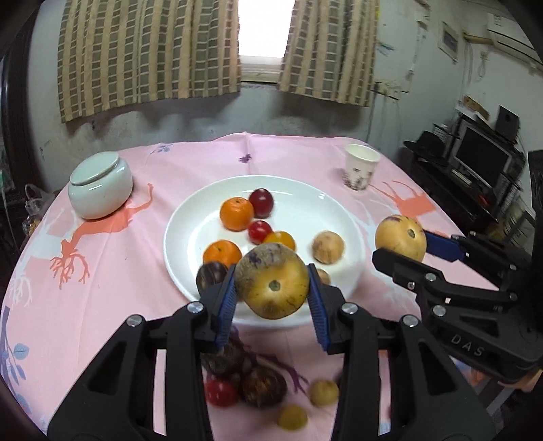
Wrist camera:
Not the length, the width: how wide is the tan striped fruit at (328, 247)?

about 0.042 metres

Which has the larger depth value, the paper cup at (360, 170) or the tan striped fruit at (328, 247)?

the paper cup

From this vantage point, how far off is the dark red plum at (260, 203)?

about 0.295 metres

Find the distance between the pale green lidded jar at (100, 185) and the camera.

about 0.250 metres

